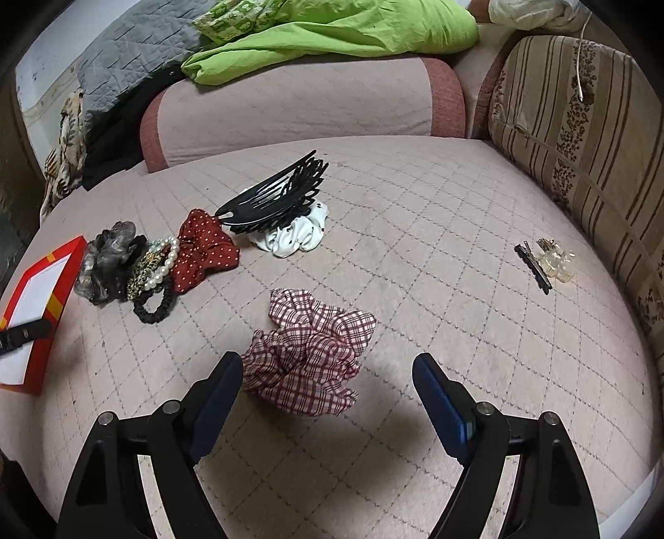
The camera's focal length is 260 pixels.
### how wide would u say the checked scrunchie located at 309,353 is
68 mm

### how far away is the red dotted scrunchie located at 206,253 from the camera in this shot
219 mm

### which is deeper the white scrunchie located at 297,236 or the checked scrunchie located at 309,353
The white scrunchie

